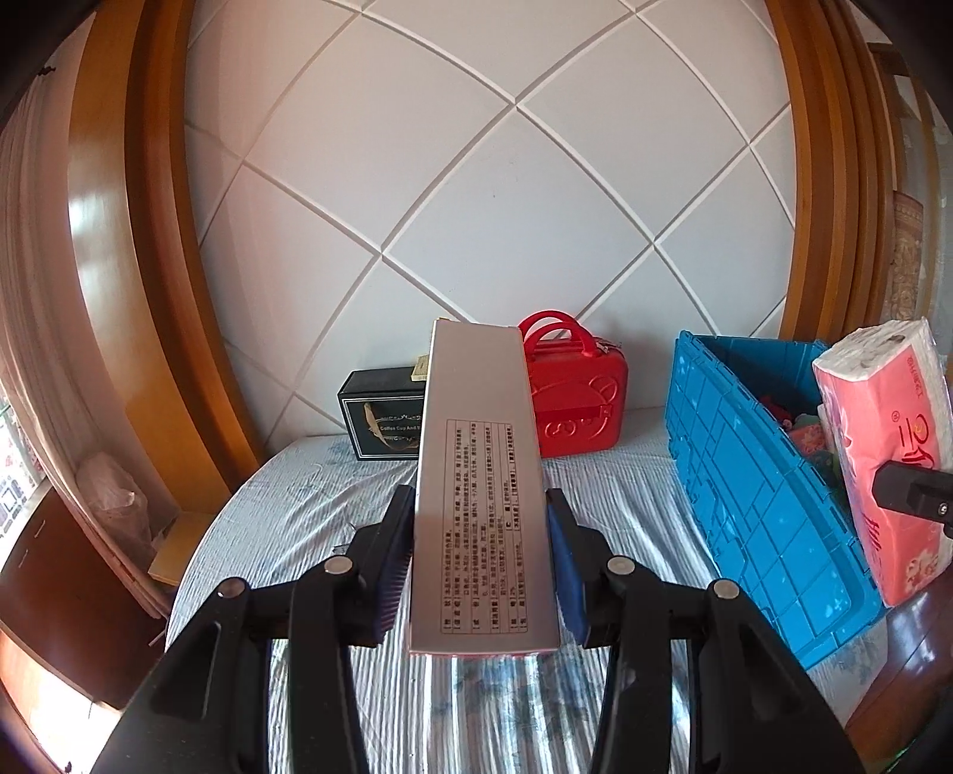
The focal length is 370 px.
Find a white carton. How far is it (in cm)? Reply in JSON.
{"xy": [481, 581], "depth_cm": 8.2}
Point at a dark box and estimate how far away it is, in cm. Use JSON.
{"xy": [382, 406], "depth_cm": 72.8}
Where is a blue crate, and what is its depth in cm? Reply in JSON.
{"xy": [772, 525], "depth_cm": 29.9}
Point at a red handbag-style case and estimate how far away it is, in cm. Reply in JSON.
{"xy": [577, 374], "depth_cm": 66.0}
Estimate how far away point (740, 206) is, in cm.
62.3
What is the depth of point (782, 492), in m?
0.290
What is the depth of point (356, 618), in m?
0.065
